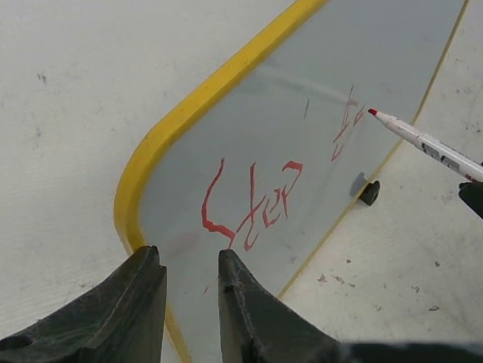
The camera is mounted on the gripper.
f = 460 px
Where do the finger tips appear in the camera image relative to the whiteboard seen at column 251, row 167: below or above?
Below.

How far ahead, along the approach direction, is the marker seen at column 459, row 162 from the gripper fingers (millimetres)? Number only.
104

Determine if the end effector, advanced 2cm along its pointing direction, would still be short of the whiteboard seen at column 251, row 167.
Yep.

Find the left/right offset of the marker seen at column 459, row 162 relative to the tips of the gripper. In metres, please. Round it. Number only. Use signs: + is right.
0.15

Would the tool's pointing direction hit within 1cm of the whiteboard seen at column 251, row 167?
Nope.

